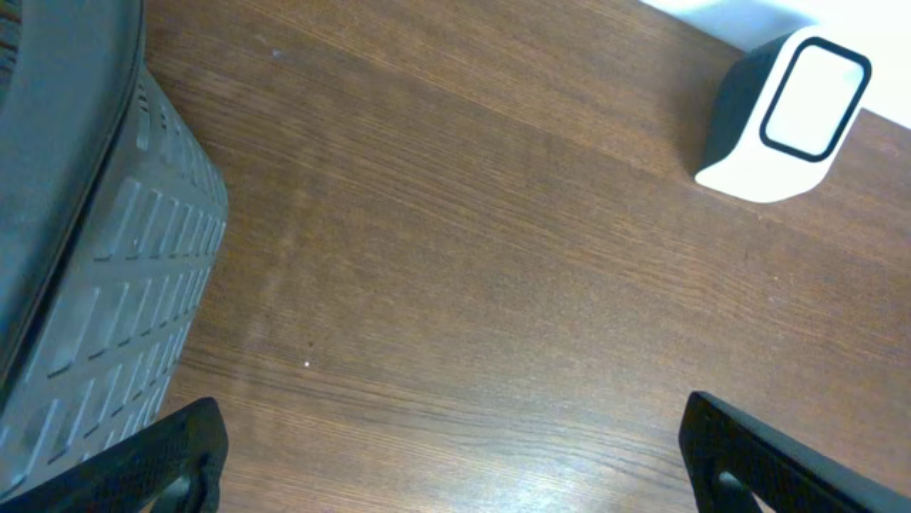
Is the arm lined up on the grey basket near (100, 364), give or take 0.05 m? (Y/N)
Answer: N
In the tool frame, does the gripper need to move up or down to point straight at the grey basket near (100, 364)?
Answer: Down
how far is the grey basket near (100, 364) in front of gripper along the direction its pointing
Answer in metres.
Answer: Approx. 0.064 m
